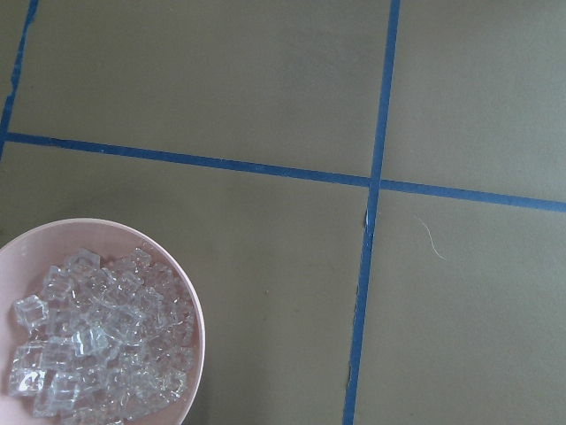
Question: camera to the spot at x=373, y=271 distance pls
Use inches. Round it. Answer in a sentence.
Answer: From where the picture was taken, the spot at x=373, y=271 is about 16 inches away.

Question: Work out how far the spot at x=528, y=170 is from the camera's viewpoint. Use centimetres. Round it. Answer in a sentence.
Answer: Measured from the camera, the spot at x=528, y=170 is 42 centimetres away.

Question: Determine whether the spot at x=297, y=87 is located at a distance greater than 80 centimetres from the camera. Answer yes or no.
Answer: no

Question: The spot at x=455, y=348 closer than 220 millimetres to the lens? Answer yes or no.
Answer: no

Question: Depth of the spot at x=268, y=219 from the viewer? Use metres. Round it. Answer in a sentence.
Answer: The depth of the spot at x=268, y=219 is 0.42 metres.

